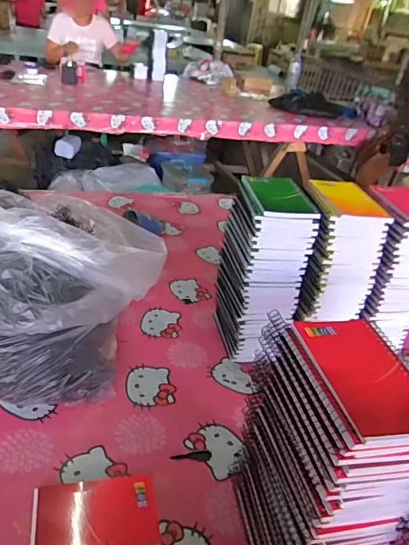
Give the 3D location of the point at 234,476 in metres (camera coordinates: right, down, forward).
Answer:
(0.037, 0.259, 0.594)

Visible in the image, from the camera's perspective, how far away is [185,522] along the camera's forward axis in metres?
0.543

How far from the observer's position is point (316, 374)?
39.5cm

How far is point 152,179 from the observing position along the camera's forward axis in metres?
2.722

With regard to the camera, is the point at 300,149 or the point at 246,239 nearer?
the point at 246,239

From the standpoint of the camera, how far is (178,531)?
526mm

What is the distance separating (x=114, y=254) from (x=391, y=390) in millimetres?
411

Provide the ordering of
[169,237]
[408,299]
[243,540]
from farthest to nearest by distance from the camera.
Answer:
[169,237] → [408,299] → [243,540]

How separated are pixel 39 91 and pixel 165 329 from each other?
2.078 metres

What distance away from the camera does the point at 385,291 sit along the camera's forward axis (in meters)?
0.747

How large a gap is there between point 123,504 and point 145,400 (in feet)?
0.547

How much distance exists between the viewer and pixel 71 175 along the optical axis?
2.447 m

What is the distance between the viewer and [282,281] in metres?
0.689

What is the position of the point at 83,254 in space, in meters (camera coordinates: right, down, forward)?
(-0.173, -0.026, 0.638)

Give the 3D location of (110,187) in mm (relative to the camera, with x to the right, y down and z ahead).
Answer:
(-507, -456, 2400)

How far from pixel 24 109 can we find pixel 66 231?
5.338 ft

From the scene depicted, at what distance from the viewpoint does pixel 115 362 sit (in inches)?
28.09

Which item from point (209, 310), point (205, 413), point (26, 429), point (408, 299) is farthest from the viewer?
point (209, 310)

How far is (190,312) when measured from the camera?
875 mm

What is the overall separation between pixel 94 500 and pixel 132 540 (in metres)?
0.062

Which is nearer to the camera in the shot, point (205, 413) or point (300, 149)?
point (205, 413)

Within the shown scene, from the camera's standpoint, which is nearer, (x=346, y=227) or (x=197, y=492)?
(x=197, y=492)

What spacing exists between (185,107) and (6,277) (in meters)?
2.456
